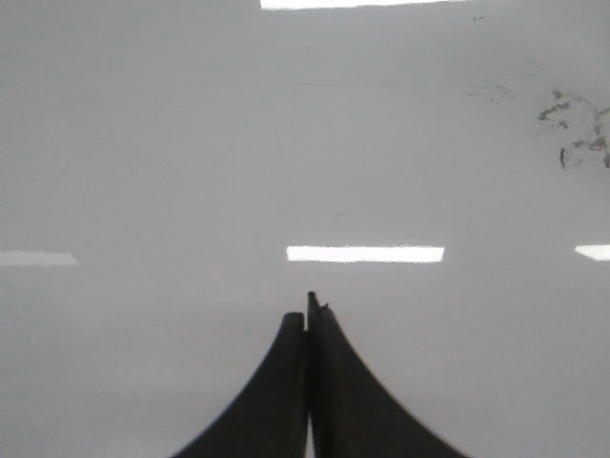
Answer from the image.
- What's the depth of the spot at [539, 206] in this frame, in centimeters? Return JSON.
- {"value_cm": 32.7}
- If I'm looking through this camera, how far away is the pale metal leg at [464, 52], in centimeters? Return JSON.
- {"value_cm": null}
- If I'm looking through this camera, how far away is the bare whiteboard at [142, 143], in centimeters? Return JSON.
- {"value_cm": 34.8}
